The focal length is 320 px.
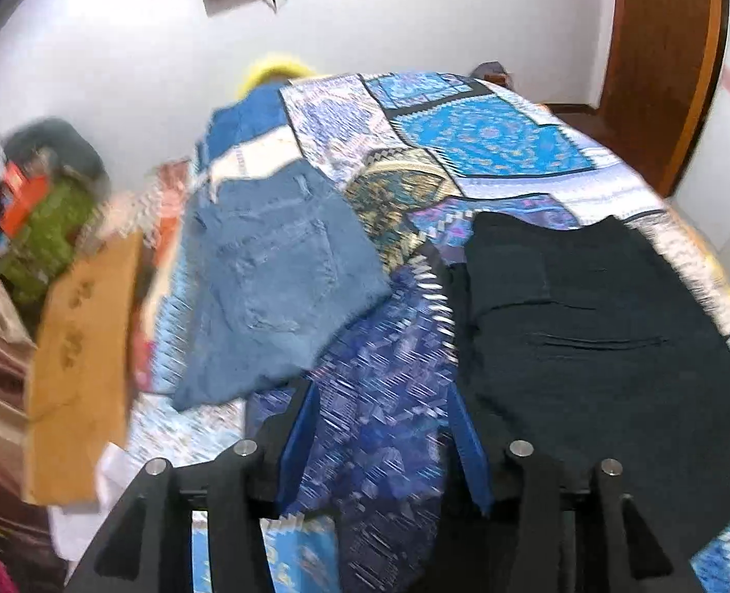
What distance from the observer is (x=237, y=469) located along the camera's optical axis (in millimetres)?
64

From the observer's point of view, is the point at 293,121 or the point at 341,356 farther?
the point at 293,121

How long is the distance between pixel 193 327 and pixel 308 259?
0.156 metres

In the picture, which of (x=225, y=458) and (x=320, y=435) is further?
(x=320, y=435)

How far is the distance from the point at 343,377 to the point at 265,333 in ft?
0.396

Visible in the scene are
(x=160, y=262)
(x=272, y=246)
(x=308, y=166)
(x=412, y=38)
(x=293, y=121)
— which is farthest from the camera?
(x=412, y=38)

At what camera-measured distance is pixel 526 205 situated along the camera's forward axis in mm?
307

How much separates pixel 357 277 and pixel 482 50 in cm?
170.6

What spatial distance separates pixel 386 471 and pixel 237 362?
0.183 m

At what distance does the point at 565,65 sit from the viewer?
133.2 cm

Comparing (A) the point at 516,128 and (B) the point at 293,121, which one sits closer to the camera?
(A) the point at 516,128

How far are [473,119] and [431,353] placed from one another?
0.447m

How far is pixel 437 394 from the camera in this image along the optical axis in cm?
18.0

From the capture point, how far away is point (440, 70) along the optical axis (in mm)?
1282

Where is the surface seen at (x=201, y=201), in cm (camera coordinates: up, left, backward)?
(15.9, 27.4, -46.4)

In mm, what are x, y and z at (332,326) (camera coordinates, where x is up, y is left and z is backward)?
(-25, 28, -272)

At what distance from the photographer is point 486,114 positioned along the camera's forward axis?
0.459m

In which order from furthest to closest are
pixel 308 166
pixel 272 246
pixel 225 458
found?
pixel 308 166 → pixel 272 246 → pixel 225 458

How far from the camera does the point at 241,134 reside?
0.504 meters

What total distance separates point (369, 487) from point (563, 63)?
7.793 feet

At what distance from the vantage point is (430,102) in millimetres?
516

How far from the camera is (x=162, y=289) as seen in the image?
0.403m

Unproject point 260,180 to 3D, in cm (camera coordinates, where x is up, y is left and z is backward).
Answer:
(17.0, 15.5, -42.5)
